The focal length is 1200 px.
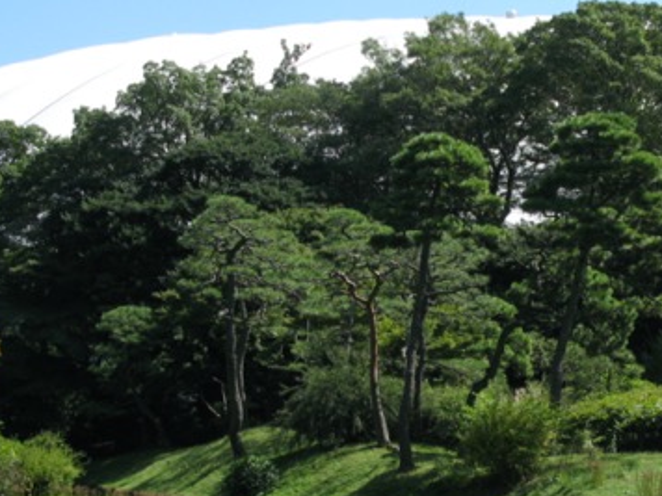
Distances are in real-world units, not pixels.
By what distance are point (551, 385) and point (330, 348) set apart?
744cm

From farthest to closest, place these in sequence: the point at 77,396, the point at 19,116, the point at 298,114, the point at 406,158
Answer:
the point at 19,116 > the point at 298,114 > the point at 77,396 > the point at 406,158

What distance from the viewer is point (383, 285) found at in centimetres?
3181

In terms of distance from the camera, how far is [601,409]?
25889 mm

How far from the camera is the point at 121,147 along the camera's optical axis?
46.8 metres

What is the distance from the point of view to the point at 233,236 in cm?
3275

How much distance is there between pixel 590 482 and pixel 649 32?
2147 cm

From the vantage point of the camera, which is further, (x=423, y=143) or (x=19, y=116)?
(x=19, y=116)

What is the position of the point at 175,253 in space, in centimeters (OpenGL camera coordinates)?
(-547, -22, -4292)

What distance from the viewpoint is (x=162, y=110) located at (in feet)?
156

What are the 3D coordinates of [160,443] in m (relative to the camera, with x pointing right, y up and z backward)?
(-5.68, -6.53, -40.09)

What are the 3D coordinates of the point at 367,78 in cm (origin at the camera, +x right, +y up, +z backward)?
(142, 650, -4680)

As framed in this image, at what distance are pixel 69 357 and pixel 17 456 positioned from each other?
46.0 feet

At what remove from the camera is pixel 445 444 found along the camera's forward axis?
101 ft

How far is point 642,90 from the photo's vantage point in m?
38.3

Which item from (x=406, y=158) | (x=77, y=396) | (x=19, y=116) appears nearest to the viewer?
(x=406, y=158)

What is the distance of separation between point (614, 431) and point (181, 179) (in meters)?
23.1

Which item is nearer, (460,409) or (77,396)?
(460,409)

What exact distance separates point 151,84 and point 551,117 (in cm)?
1590

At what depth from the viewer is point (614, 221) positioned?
26.7 meters

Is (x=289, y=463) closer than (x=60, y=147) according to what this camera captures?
Yes

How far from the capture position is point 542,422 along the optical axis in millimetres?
24345

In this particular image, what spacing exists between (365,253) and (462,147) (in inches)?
161
